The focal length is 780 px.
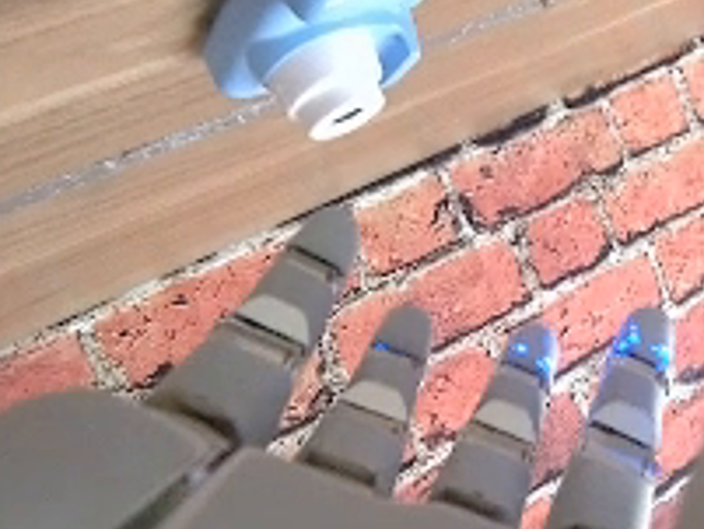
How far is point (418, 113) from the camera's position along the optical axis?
534 millimetres

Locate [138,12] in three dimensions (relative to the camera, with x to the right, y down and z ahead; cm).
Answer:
(-6.1, -7.0, 26.3)

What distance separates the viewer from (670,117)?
2.464 ft

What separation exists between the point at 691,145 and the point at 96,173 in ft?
1.949

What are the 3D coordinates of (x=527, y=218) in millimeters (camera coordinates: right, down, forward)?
(162, -38, 694)

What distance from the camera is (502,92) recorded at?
0.582 m

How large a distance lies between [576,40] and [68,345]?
40.9 cm

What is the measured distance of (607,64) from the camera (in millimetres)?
660

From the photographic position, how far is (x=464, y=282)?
669mm

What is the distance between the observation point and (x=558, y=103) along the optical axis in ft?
2.378

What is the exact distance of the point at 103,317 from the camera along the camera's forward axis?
2.021ft

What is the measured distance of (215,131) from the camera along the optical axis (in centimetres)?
38.7

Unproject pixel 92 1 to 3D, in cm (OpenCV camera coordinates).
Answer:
(-6.9, -6.8, 24.8)

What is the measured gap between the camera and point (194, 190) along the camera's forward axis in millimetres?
463
